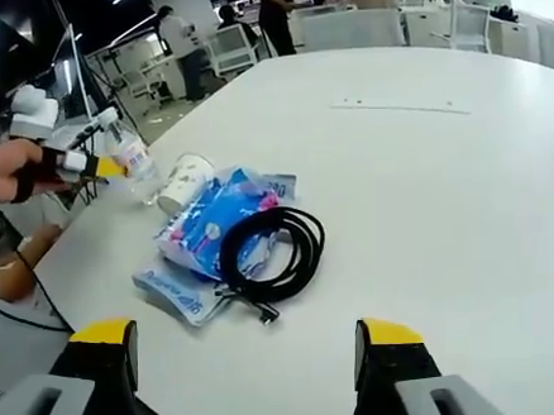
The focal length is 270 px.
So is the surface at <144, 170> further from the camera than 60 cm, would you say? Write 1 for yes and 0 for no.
0
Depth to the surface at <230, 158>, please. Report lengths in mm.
Maybe 470 mm.
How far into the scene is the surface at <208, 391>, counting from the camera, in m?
It's roughly 0.187 m from the lens.
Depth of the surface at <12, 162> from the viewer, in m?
Its depth is about 0.196 m.
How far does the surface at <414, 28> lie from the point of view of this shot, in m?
Around 2.111 m.
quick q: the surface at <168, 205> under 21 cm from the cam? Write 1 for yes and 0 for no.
0
